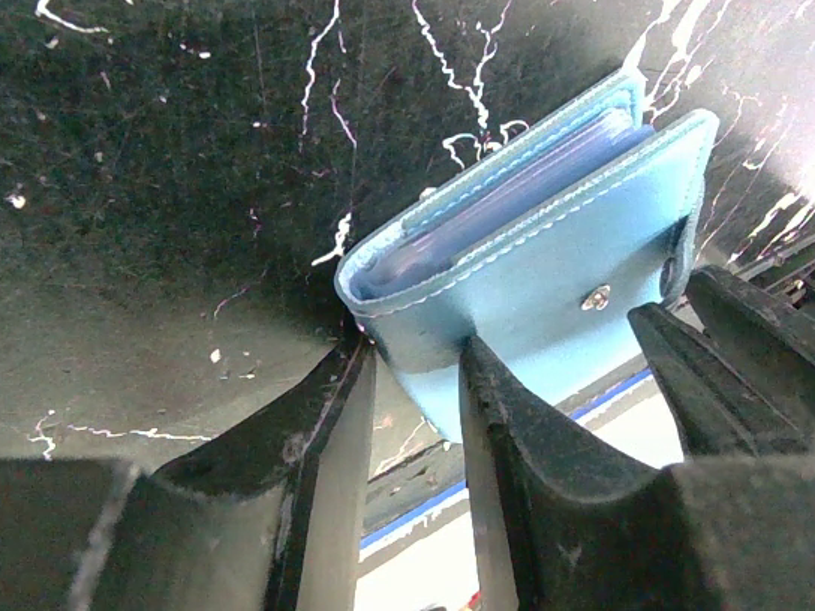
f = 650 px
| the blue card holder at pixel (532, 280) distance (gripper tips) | 32 mm |
